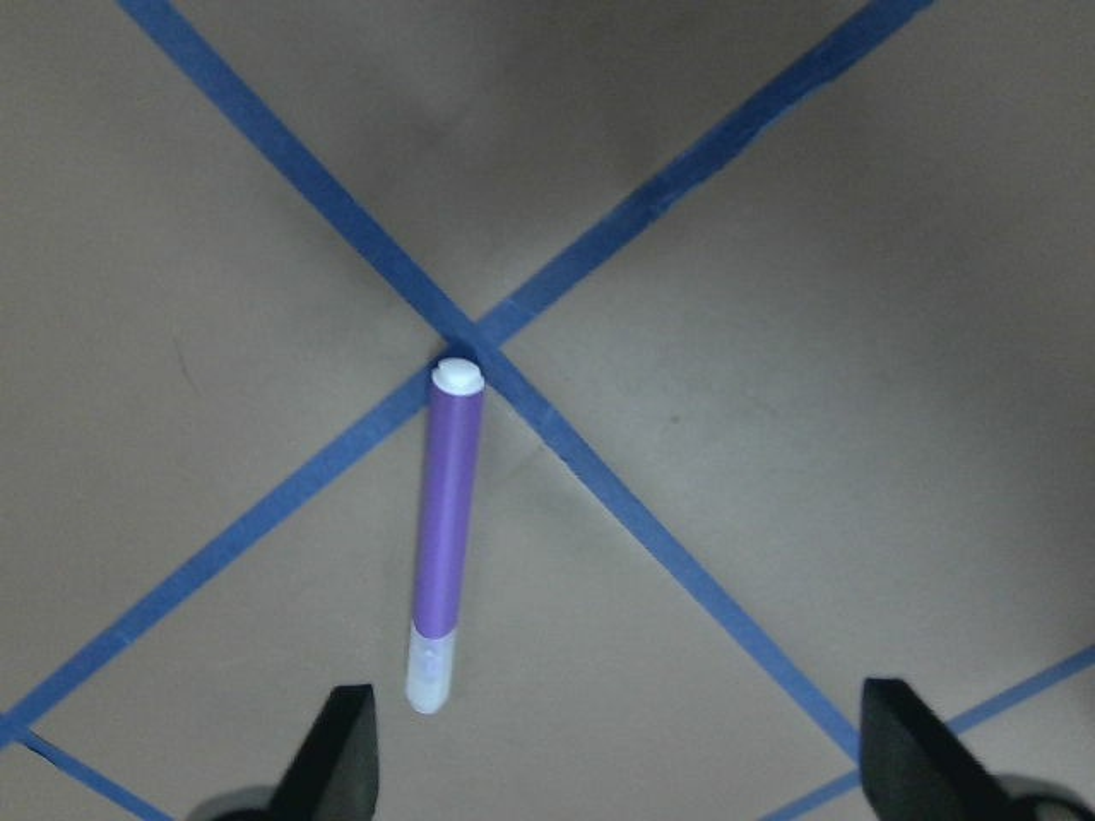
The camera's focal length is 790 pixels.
Grasp planning: width of the purple pen?
[A] 1.5 cm
[B] 2.9 cm
A

